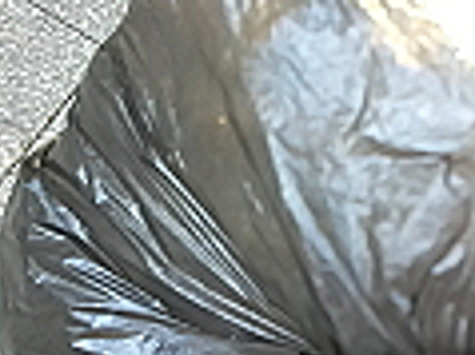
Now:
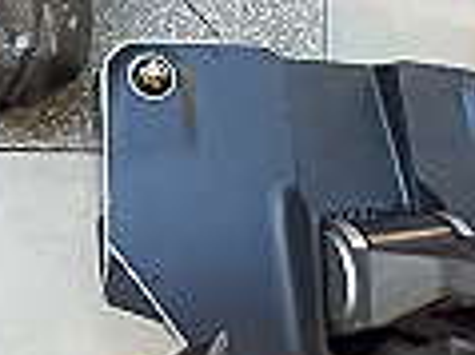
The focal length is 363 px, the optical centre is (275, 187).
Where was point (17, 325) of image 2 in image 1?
out of view
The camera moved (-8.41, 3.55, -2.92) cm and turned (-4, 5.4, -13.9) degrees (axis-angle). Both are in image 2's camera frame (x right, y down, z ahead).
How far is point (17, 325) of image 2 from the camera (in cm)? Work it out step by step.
Same point in image 1: out of view, so can't triangulate
Depth ≈ 60.9 cm
